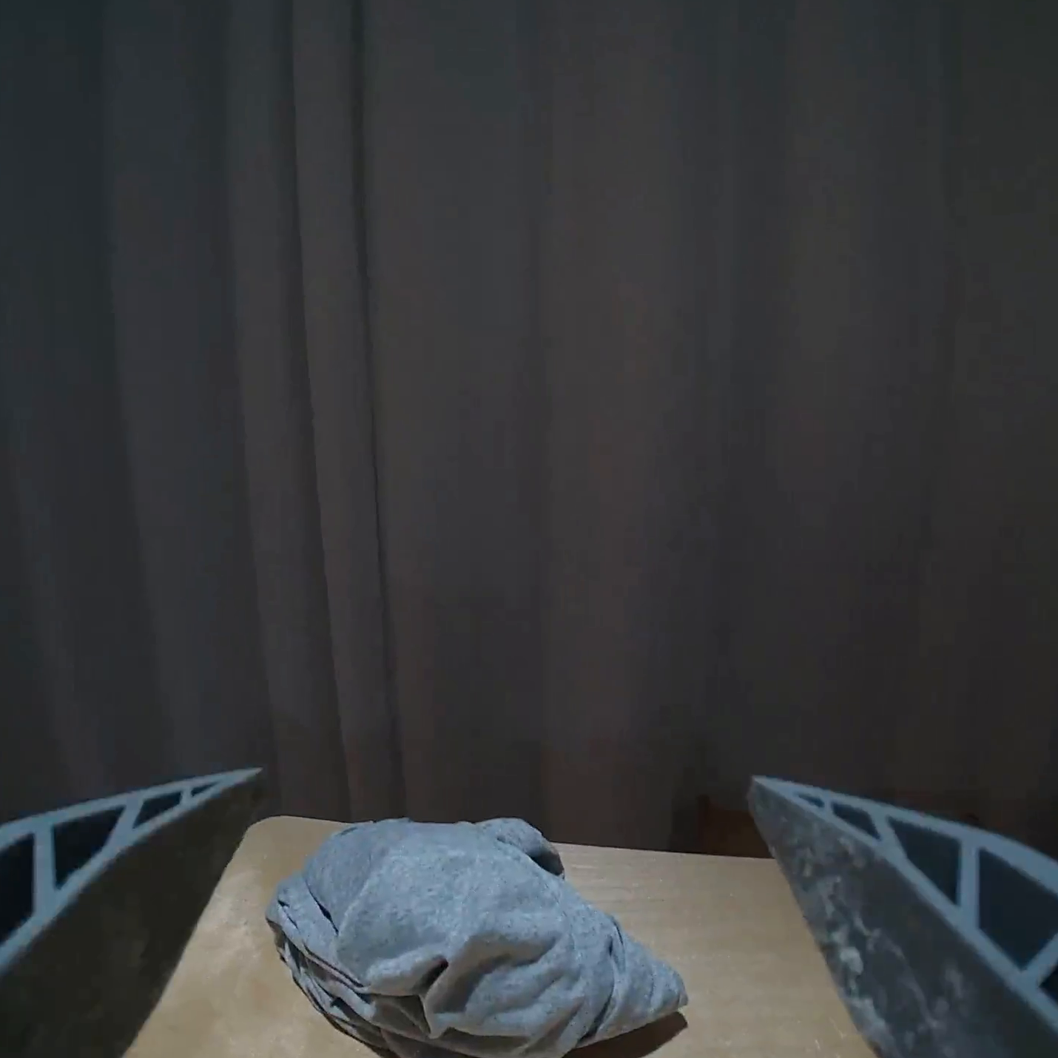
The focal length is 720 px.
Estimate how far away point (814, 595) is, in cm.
90.2
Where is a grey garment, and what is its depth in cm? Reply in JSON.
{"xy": [447, 944], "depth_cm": 23.2}
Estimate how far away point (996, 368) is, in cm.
76.9
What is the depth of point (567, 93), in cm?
76.0
